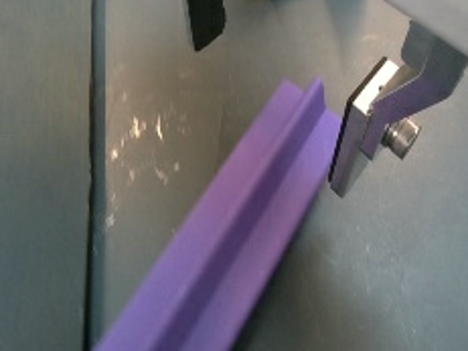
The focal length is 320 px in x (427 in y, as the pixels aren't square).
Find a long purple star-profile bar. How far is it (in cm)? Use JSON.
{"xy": [171, 343], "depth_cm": 12.0}
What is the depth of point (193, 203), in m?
0.181
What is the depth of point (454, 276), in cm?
15.9
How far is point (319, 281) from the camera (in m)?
0.161
